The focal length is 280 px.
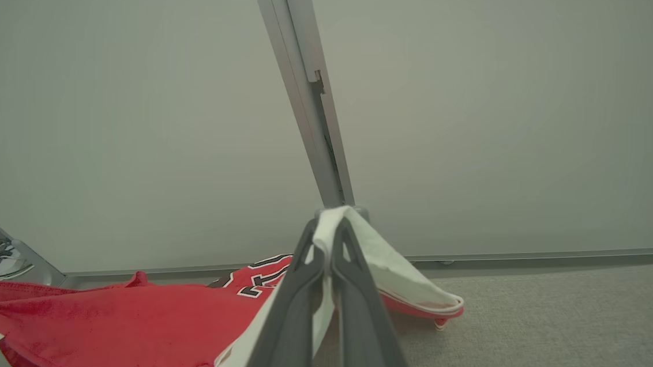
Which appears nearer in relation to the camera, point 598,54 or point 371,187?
point 598,54

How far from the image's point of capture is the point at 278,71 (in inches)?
17.47

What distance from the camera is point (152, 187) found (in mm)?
631

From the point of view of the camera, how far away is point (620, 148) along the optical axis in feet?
1.32

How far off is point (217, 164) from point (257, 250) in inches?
9.51

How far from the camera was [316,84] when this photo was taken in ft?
1.46

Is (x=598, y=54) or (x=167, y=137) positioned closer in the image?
(x=598, y=54)

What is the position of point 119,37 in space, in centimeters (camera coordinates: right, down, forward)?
(-33.4, -23.6, 45.6)

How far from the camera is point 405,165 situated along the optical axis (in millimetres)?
486

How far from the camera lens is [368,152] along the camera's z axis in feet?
1.60

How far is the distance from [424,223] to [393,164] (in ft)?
0.47

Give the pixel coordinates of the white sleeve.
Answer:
[399,280]

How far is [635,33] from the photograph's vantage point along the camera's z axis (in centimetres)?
32.9

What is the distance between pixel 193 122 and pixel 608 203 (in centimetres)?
71.9

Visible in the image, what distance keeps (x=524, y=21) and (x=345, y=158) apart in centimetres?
30.0

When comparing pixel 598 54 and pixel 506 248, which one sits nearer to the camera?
pixel 598 54

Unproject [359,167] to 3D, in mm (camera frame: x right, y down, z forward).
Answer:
(58, -28, 510)

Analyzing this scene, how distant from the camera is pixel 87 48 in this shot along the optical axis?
1.551ft
